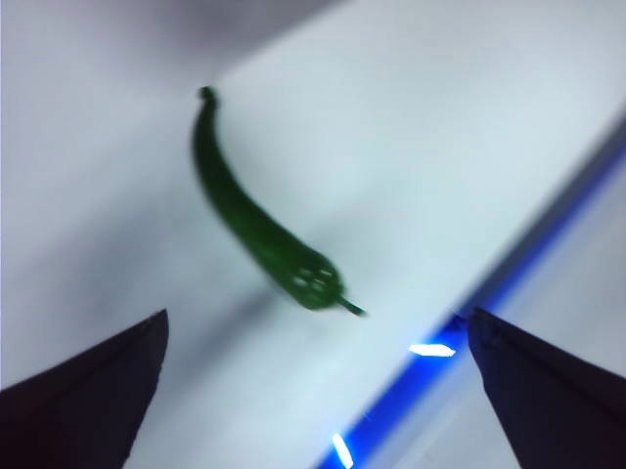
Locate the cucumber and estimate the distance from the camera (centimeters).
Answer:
(260,225), 24.6 centimeters

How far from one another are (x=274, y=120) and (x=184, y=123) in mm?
58

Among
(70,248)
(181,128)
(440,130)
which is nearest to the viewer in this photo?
(70,248)

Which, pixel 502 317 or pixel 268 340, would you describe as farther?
pixel 502 317

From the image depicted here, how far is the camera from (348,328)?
11.13 inches

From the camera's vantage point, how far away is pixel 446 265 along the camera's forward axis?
0.997 ft

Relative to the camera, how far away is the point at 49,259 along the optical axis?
0.851 ft

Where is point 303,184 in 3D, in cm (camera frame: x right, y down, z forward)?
(-1.1, -3.4, 29.4)

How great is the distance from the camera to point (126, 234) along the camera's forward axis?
0.27m

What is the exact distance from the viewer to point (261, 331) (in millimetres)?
272

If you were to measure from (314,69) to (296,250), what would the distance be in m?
0.14

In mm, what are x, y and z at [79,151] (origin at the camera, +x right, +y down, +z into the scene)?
(-148, -51, 275)

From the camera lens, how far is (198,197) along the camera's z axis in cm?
28.1

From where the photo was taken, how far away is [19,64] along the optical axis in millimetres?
278

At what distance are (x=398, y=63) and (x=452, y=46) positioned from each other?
0.05m

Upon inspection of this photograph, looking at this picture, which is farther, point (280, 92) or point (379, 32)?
point (379, 32)

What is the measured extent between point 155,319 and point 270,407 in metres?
0.16

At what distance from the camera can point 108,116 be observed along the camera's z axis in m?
0.28
